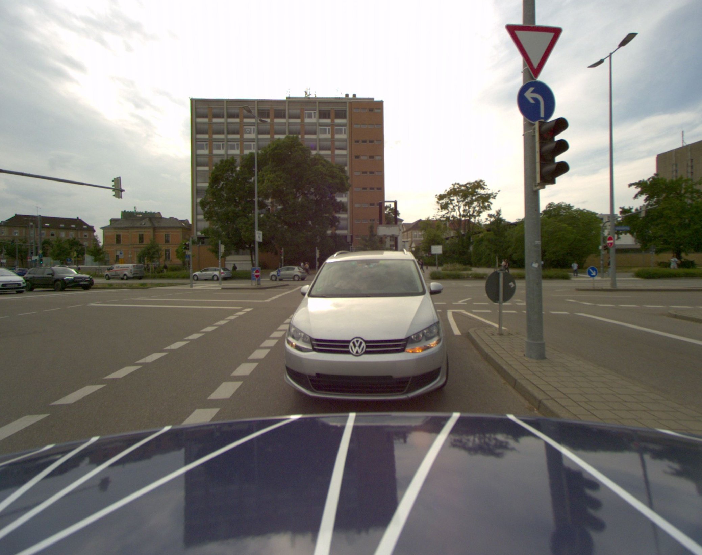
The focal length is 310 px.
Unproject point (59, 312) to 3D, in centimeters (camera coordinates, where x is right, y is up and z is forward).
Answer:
(-1051, -125, 1124)

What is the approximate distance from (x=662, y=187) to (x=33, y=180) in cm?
5712

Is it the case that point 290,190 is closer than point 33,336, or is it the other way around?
point 33,336

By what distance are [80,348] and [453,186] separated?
60.6 meters

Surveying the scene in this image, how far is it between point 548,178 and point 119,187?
1995cm

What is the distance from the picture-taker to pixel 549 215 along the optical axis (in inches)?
1378

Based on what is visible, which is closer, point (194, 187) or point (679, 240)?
point (679, 240)

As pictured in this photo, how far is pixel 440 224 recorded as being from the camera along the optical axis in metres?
59.6

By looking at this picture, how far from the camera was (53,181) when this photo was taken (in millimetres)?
13451

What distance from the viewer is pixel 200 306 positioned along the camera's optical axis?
39.6ft

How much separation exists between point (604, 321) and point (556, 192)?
625 cm

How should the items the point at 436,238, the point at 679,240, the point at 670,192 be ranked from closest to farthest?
the point at 679,240 < the point at 670,192 < the point at 436,238

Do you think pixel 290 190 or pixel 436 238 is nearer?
pixel 290 190

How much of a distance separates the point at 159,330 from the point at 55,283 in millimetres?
19288

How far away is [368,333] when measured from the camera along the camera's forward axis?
123 inches

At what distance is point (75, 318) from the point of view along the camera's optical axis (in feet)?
32.5

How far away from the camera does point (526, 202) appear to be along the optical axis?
412 cm

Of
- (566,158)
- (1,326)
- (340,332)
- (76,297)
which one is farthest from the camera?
(76,297)

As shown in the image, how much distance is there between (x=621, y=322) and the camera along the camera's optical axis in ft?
25.8

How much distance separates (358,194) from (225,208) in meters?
35.2

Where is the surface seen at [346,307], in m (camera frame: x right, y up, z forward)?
(-0.06, -0.38, 3.99)

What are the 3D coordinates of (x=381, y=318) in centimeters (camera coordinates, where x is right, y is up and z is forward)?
(33, -44, 339)

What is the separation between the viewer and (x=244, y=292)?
18191 mm
